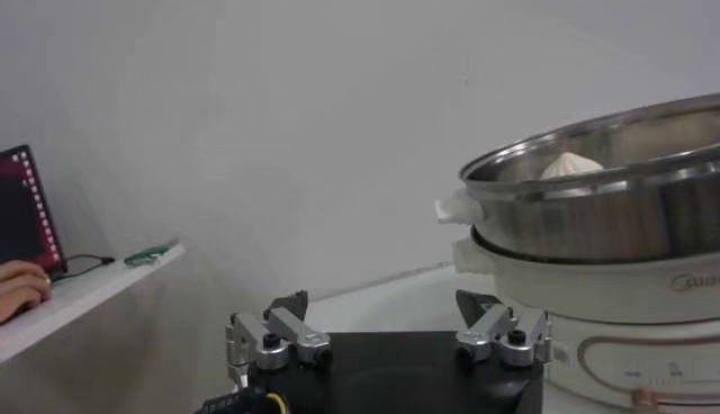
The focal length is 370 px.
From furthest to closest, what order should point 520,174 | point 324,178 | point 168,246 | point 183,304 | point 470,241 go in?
point 183,304 → point 324,178 → point 168,246 → point 520,174 → point 470,241

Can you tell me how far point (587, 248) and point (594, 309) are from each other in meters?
0.06

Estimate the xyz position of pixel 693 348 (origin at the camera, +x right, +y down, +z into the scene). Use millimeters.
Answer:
(247, 100, 273)

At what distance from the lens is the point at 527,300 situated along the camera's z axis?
0.35 m

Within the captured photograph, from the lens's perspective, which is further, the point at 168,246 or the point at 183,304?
the point at 183,304

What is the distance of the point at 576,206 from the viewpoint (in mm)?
285

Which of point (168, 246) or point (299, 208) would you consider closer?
point (168, 246)

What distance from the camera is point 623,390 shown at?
297 mm

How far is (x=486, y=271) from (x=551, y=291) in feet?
0.24

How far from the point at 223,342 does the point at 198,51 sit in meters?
0.60

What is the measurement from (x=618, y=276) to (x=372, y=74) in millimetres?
524

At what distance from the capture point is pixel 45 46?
69.5 centimetres

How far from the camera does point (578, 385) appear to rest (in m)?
0.32

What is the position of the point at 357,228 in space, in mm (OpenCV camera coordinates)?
(-6, 32, 748)

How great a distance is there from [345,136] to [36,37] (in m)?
0.61

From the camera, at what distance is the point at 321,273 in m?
0.78

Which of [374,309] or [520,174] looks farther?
[374,309]

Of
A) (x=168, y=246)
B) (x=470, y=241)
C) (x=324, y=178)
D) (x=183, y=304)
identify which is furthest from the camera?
(x=183, y=304)

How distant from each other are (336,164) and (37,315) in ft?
1.62

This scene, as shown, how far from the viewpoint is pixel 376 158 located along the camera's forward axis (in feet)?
2.33

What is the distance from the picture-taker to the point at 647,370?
28.7 centimetres

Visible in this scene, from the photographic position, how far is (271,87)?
27.20 inches

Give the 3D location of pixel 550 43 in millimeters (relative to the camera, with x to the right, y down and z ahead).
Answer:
(332, -296, 642)
